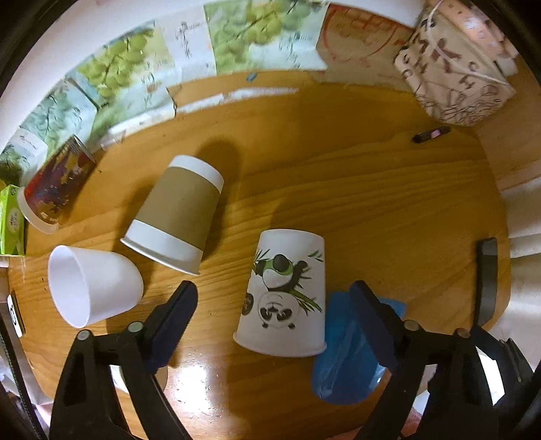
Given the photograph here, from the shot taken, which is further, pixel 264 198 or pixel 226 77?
pixel 226 77

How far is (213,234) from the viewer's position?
0.192 metres

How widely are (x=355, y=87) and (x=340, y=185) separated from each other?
0.165 m

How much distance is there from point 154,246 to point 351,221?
0.587 ft

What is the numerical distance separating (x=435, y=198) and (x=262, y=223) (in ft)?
0.759

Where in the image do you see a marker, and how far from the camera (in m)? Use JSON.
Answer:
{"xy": [431, 134], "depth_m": 0.213}

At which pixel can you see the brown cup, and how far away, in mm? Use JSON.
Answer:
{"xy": [178, 217], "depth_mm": 136}

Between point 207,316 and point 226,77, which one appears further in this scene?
point 226,77

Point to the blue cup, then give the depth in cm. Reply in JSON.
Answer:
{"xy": [345, 355], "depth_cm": 13.2}

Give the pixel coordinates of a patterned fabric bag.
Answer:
[456, 78]

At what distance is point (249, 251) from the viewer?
0.629 feet

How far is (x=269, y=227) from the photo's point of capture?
0.196 metres

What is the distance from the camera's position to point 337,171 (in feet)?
0.680

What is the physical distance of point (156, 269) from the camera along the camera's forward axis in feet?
0.605

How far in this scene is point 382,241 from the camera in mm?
199

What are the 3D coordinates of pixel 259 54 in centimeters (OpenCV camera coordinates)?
(-1.7, -25.0, 22.5)

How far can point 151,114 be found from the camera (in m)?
0.207

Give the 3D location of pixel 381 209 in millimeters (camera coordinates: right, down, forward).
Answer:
(121, -18, 204)

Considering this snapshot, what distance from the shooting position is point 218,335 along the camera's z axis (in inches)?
7.02

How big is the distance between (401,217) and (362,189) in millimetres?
58

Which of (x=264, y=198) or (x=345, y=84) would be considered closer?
(x=264, y=198)

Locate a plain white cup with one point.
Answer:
[91,286]

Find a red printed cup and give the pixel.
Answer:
[51, 193]
